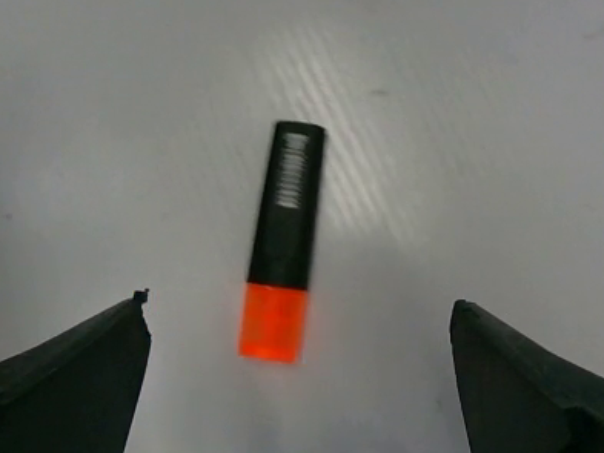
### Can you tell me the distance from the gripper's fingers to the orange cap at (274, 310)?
0.111m

